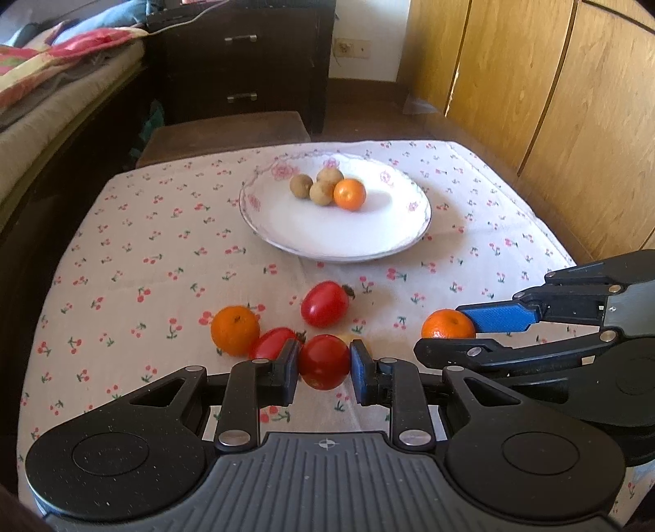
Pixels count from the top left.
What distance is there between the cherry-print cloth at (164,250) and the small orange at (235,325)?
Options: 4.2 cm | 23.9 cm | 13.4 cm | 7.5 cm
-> 13.4 cm
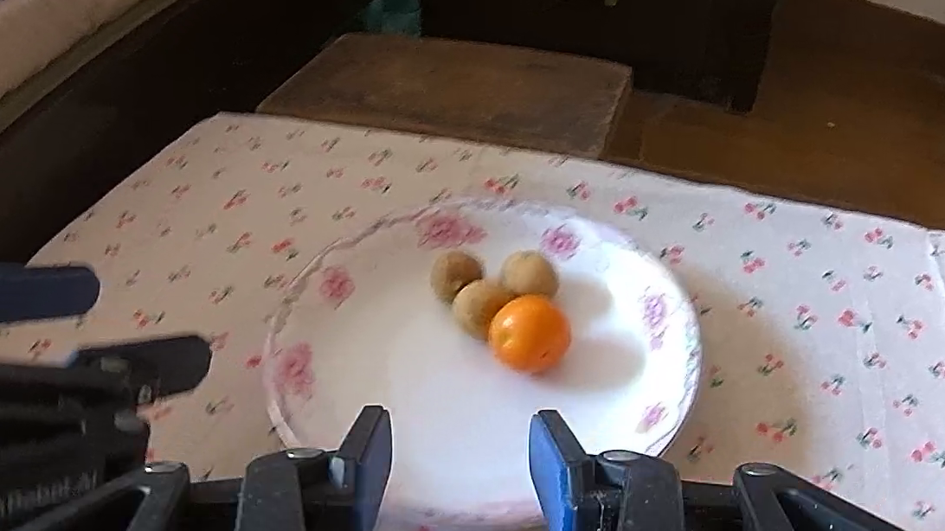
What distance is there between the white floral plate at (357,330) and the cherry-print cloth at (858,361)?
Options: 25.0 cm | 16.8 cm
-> 25.0 cm
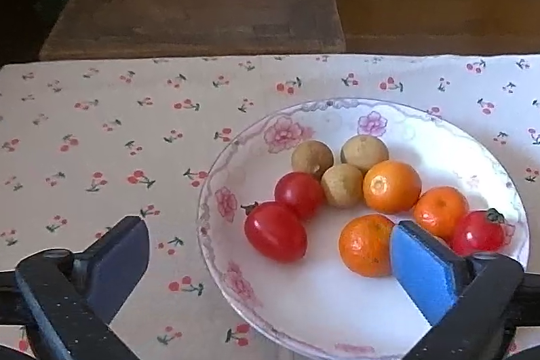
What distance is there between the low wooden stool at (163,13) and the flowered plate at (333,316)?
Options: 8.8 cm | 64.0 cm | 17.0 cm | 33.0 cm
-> 33.0 cm
